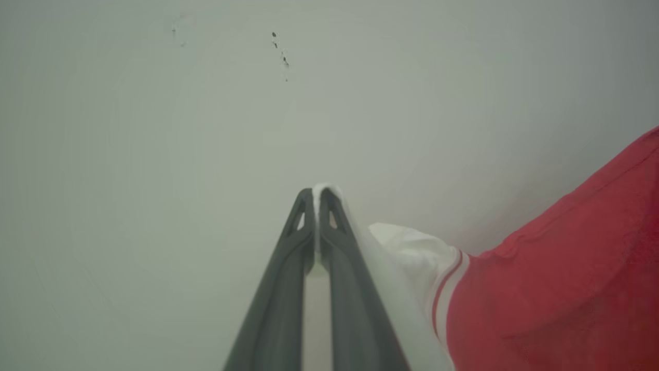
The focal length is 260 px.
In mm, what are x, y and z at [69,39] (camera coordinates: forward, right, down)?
(294, -331, -186)

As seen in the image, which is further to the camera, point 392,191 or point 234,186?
point 392,191

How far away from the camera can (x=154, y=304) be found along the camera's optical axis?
262 mm

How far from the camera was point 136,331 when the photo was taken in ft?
0.857

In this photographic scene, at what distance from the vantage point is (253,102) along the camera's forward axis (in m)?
0.286

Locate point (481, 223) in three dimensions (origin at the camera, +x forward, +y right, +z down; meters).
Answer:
(0.320, 0.193, 0.049)

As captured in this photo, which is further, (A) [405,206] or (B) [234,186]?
(A) [405,206]

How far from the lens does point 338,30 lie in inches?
13.17

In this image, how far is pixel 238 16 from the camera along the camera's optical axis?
1.042ft

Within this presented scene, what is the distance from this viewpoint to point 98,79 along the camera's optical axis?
30.0 cm

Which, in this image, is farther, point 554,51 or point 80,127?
point 554,51

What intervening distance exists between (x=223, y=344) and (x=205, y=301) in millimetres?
54

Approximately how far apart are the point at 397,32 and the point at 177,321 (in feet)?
1.477

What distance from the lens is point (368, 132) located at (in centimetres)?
28.6

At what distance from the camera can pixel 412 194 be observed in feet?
0.988

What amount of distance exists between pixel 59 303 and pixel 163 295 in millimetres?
105

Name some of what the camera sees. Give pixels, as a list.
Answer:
- garment [558, 269]

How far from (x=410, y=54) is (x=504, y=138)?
0.164 metres
